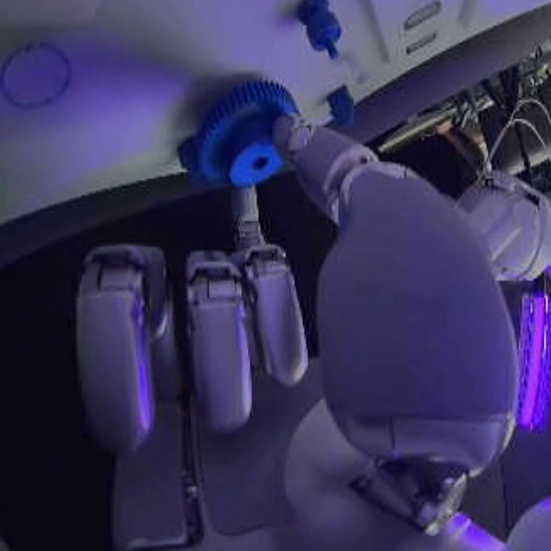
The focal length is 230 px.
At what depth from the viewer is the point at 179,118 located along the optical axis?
103 mm

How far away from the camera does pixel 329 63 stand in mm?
113

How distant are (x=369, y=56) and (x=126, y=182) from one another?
182 millimetres

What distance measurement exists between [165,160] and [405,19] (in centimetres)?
16.2

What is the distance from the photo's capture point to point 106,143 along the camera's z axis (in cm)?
8.7

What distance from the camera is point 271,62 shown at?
0.093 metres

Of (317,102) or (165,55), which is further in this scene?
(317,102)

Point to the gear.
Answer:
(240, 135)

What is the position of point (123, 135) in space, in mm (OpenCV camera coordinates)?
(-75, -50, 89)

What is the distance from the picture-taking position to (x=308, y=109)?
173mm

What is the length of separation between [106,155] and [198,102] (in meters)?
0.053

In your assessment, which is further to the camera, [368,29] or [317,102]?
[317,102]

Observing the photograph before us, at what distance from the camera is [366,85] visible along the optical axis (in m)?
0.166

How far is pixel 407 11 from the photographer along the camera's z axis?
0.224 ft

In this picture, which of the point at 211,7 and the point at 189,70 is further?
the point at 189,70

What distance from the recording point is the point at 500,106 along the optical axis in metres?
0.395

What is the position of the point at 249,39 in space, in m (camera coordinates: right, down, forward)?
(-0.013, -0.075, 0.072)

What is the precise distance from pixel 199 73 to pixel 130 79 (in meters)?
0.030
